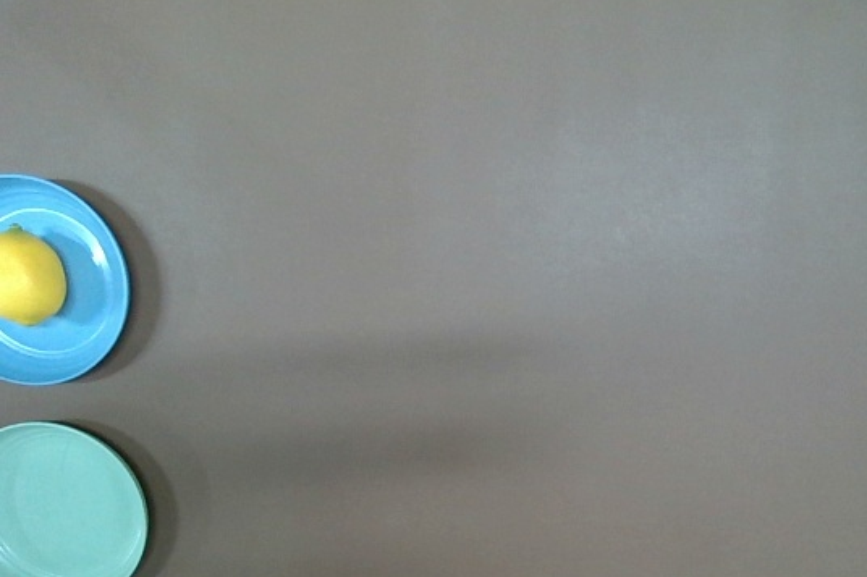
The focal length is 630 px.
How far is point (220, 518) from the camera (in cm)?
63.5
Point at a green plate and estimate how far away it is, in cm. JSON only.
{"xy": [73, 509], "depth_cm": 62.5}
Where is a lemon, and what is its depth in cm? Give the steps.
Position in the image: (34, 288)
Edges: (33, 235), (33, 324)
Size in pixels = 324 - 235 = 89 px
Real size ≈ 8.1 cm
Distance = focal length * real size / size in pixels = 630 * 8.1 / 89 = 57.3 cm
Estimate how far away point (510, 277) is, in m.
0.587
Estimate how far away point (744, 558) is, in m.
0.624
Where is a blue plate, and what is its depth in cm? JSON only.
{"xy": [55, 351], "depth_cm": 60.3}
